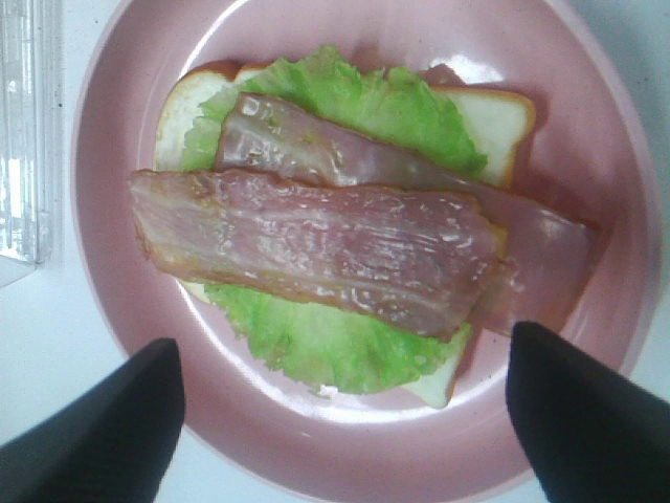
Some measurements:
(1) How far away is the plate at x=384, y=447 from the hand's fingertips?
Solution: Approximately 10.9cm
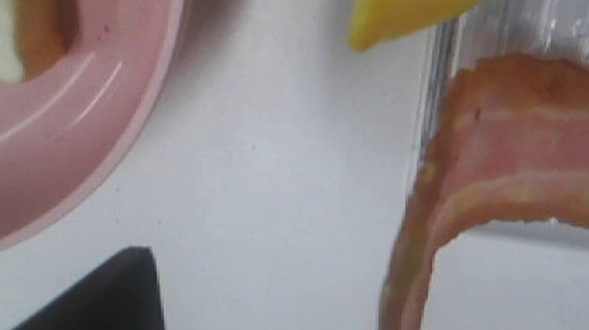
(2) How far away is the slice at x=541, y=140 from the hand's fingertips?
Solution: Approximately 7.4cm
